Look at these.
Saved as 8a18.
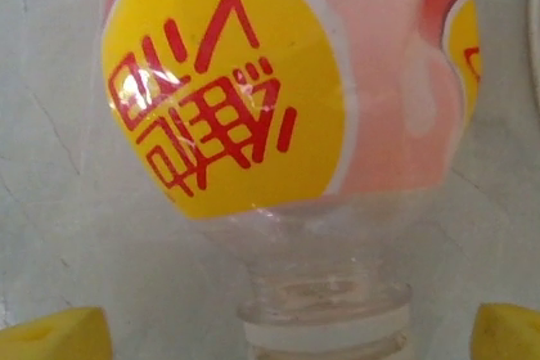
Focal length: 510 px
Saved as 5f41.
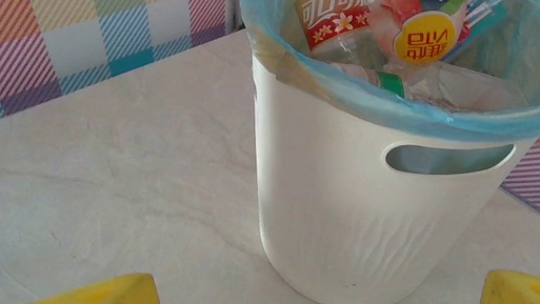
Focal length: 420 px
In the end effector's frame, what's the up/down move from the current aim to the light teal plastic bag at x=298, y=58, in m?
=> 0.005 meters up
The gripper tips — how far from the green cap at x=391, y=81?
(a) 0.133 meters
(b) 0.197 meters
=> (b)
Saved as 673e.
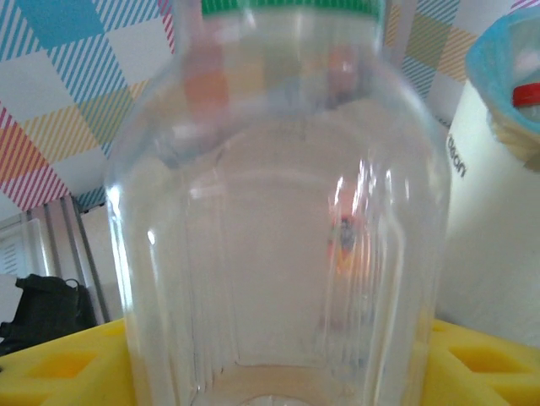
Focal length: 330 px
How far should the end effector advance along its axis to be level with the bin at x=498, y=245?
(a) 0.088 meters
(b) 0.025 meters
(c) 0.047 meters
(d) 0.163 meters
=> (d)
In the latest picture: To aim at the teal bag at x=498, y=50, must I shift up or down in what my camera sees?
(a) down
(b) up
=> (b)
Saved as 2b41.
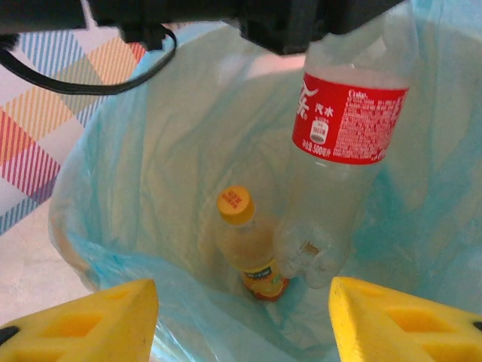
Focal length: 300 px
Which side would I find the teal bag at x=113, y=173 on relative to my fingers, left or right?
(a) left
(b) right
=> (a)
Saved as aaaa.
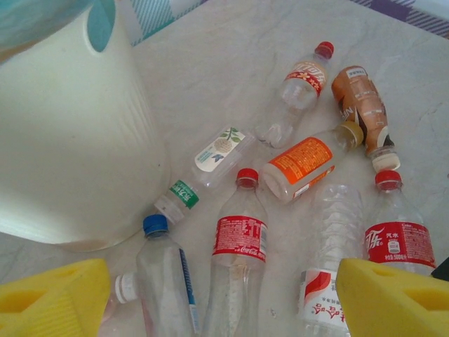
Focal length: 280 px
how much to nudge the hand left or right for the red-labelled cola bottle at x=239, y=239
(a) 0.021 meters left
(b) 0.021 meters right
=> (b)
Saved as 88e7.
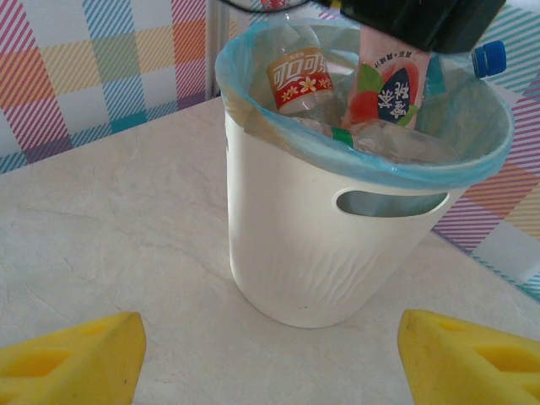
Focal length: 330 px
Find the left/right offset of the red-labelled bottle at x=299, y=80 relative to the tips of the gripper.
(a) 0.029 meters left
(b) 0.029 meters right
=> (b)
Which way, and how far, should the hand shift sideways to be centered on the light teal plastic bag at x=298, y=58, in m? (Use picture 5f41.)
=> 0.011 meters left
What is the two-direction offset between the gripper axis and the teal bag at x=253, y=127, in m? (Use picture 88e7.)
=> 0.012 meters left / 0.016 meters up
